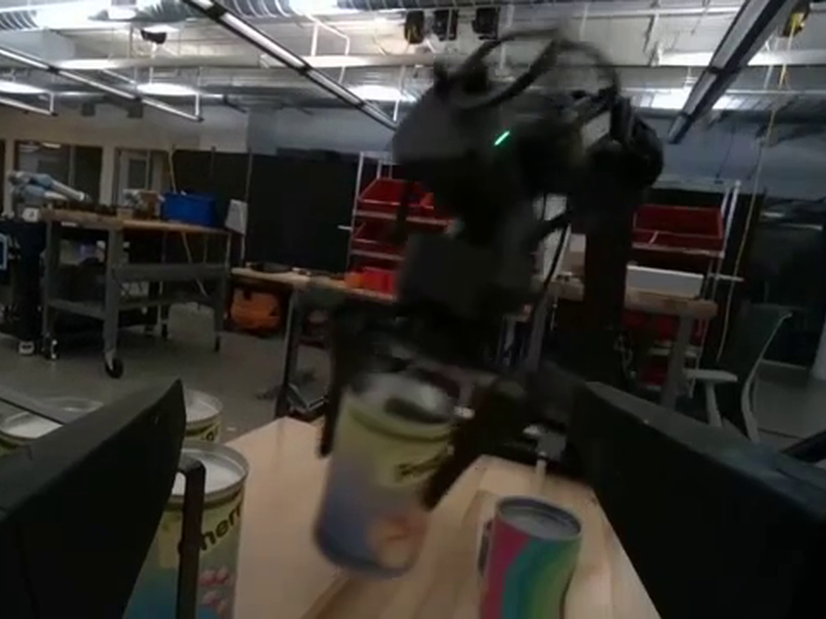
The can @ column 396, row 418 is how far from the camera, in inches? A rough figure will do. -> Looks like 12 in.
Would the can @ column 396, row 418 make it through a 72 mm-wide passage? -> Yes.
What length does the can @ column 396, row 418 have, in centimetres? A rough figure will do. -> It comes to about 12 cm.
